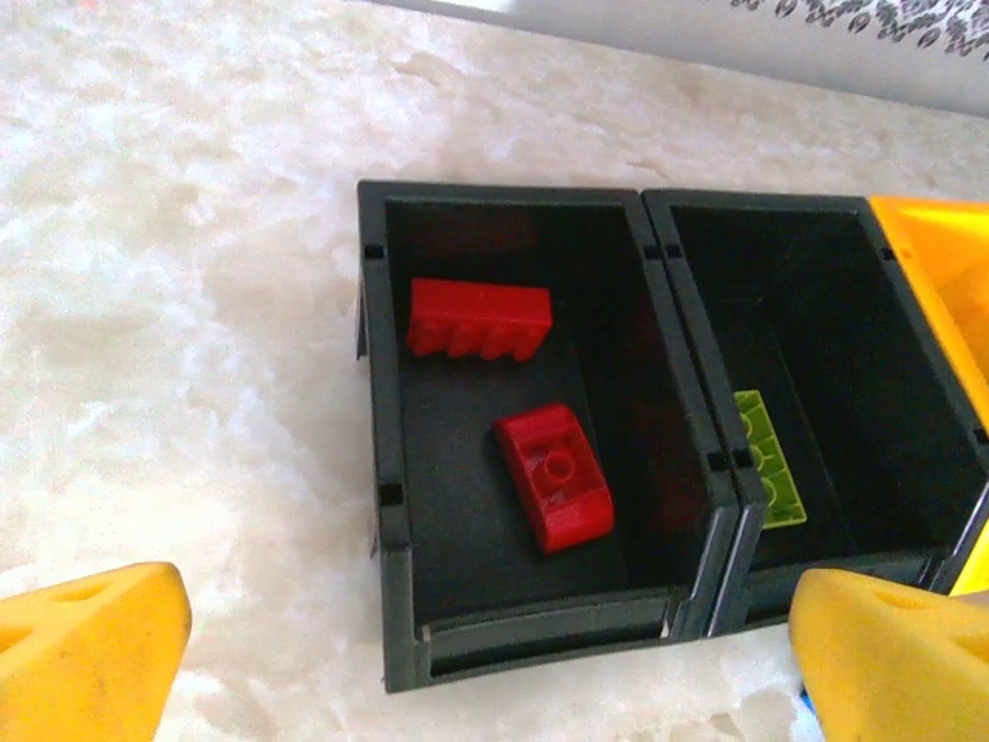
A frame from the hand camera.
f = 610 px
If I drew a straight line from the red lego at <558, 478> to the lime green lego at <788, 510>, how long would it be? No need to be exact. 4 in
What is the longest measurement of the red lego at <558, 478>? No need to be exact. 2 in
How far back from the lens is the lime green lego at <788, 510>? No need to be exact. 11 in
